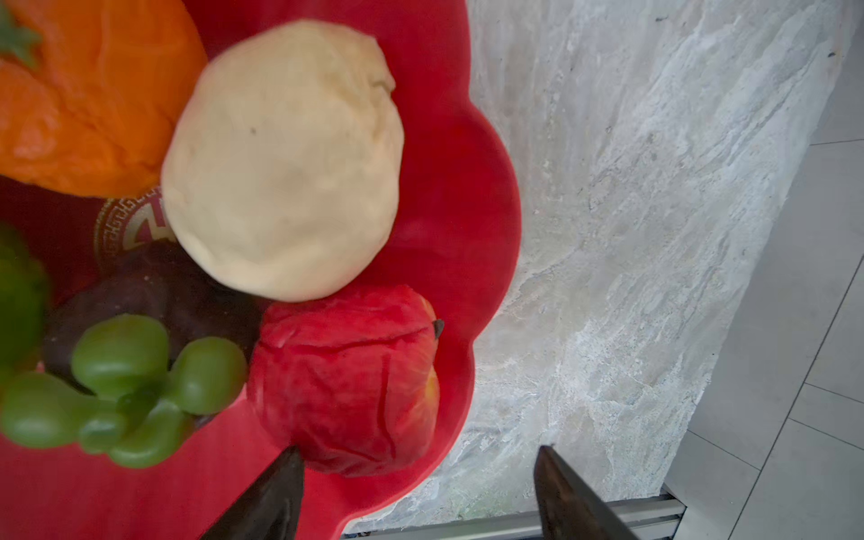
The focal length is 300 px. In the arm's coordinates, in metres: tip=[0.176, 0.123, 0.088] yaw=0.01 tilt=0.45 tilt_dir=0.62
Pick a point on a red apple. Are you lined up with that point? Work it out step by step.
Red apple: at (350, 379)
Going straight down, the gripper lands at: (369, 350)
Offset right in the image ≈ -0.021 m
Offset up in the image ≈ 0.030 m (measured parallel to the ground, though from here the point appears below the landing spot)
Image right, in the arm's axes = (cos(yaw), sin(yaw)) = (cos(0.01), sin(0.01)) = (1.000, 0.010)
Image up, in the arm's axes = (-sin(yaw), cos(yaw)) = (-0.010, 1.000)
Move = offset right × image right + offset up × image up = -0.021 × (1.000, 0.010) + 0.030 × (-0.010, 1.000) = (-0.021, 0.030) m
New position = tip + move = (0.176, 0.123) + (-0.021, 0.030) = (0.155, 0.153) m
Length of the move = √((-0.021)² + 0.030²) = 0.037 m
Lined up (within 0.02 m)? 0.037 ≥ 0.02, so no
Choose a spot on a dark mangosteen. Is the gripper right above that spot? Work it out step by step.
Dark mangosteen: at (154, 290)
Going straight down, the gripper lands at: (369, 350)
Offset right in the image ≈ -0.072 m
Offset up in the image ≈ 0.049 m
Image right, in the arm's axes = (cos(yaw), sin(yaw)) = (cos(0.01), sin(0.01)) = (1.000, 0.010)
Image up, in the arm's axes = (-sin(yaw), cos(yaw)) = (-0.010, 1.000)
Move = offset right × image right + offset up × image up = -0.072 × (1.000, 0.010) + 0.049 × (-0.010, 1.000) = (-0.072, 0.048) m
New position = tip + move = (0.176, 0.123) + (-0.072, 0.048) = (0.104, 0.171) m
Length of the move = √((-0.072)² + 0.048²) = 0.087 m
Lined up (within 0.02 m)? 0.087 ≥ 0.02, so no
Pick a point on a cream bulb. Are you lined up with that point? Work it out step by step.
Cream bulb: at (285, 159)
Going straight down, the gripper lands at: (369, 350)
Offset right in the image ≈ -0.033 m
Offset up in the image ≈ 0.081 m
Image right, in the arm's axes = (cos(yaw), sin(yaw)) = (cos(0.01), sin(0.01)) = (1.000, 0.010)
Image up, in the arm's axes = (-sin(yaw), cos(yaw)) = (-0.010, 1.000)
Move = offset right × image right + offset up × image up = -0.033 × (1.000, 0.010) + 0.081 × (-0.010, 1.000) = (-0.034, 0.081) m
New position = tip + move = (0.176, 0.123) + (-0.034, 0.081) = (0.142, 0.204) m
Length of the move = √((-0.034)² + 0.081²) = 0.088 m
Lined up (within 0.02 m)? 0.088 ≥ 0.02, so no
